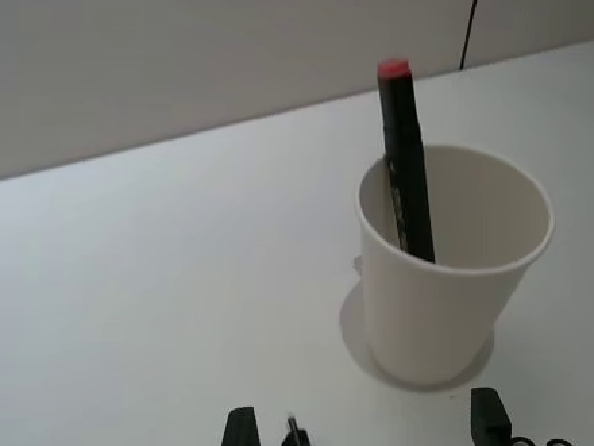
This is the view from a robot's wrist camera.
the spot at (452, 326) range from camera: 25.7 centimeters.
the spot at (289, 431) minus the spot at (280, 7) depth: -13.5 centimeters.
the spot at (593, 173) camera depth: 46.1 centimeters.
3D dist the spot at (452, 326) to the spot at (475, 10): 36.9 centimeters.
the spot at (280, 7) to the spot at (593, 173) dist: 31.0 centimeters.
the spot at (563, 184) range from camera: 44.8 centimeters.
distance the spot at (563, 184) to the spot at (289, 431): 32.1 centimeters.
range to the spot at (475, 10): 50.4 centimeters.
